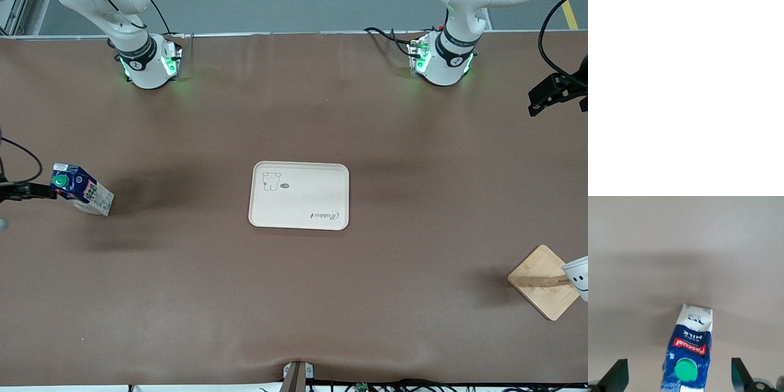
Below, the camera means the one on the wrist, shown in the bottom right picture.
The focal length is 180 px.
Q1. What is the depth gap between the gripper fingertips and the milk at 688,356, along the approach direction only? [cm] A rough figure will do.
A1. 10 centimetres

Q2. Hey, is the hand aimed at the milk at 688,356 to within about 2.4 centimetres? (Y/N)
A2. N

